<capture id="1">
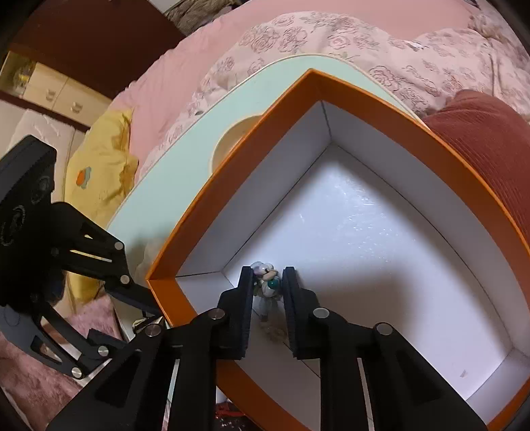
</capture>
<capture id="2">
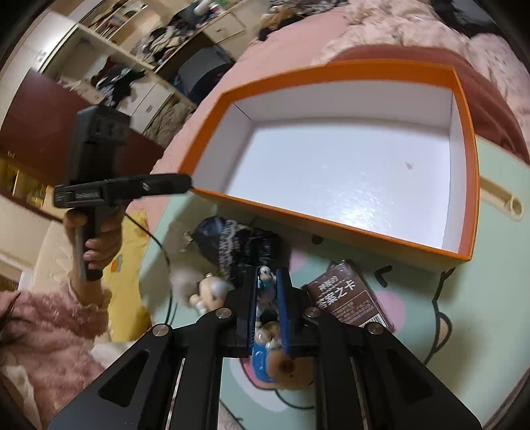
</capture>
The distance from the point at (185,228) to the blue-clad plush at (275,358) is 8.3 inches.
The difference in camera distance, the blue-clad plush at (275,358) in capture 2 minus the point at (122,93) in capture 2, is -43.3 inches.
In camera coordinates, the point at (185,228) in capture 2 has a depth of 10.5 inches.
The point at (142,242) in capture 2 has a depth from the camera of 25.1 inches.
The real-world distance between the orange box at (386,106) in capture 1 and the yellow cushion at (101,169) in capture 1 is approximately 24.9 inches.
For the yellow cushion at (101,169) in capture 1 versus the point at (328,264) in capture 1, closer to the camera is the point at (328,264) in capture 1.
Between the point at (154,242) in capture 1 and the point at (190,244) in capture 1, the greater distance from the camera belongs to the point at (154,242) in capture 1.
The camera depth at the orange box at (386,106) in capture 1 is 2.5 inches.
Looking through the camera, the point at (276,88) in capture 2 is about 6.9 inches away.
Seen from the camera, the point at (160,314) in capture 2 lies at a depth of 9.6 inches.
